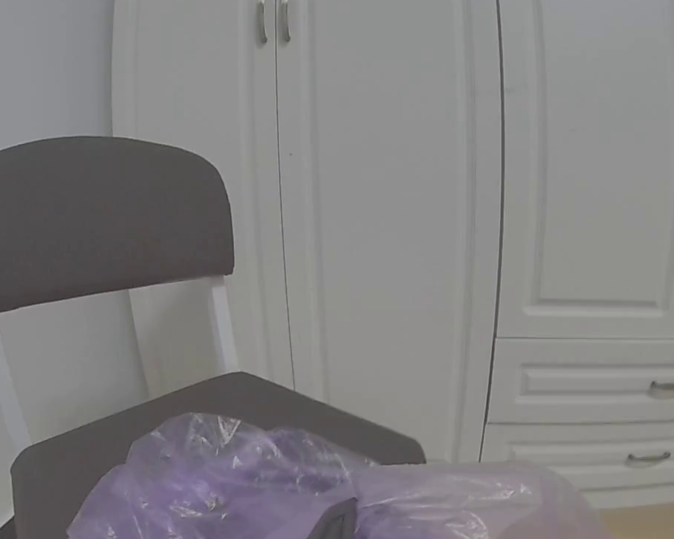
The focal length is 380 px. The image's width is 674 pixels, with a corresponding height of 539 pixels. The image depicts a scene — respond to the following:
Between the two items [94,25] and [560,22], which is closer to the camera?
[560,22]

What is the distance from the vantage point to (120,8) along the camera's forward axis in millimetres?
718

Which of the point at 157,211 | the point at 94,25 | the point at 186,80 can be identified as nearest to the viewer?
the point at 157,211

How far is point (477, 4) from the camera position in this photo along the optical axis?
57.4 cm

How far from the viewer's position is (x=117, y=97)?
0.754 meters

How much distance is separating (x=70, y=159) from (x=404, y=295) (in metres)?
0.567

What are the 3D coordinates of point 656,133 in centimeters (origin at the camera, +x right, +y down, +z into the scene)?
(56.3, -26.0, 54.0)

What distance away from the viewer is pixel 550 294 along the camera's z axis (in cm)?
63.5

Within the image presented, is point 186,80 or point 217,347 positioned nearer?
point 217,347

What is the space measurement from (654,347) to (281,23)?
0.940m

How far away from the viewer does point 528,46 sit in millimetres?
569

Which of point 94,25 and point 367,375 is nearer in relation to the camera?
point 367,375

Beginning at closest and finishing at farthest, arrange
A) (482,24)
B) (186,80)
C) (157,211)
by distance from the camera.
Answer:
(157,211), (482,24), (186,80)

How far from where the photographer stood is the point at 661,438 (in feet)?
2.017

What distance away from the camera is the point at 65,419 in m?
0.826

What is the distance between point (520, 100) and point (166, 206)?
58.9 cm

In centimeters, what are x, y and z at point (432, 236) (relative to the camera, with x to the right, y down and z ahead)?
(16.8, -5.9, 66.6)

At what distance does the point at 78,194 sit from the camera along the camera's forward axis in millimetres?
436

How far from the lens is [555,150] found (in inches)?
23.29

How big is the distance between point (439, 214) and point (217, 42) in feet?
1.774

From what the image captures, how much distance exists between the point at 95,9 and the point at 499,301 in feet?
4.148

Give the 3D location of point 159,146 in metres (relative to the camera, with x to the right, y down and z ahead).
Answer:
(-0.257, -0.181, 0.525)

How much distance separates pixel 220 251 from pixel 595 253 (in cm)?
64.4
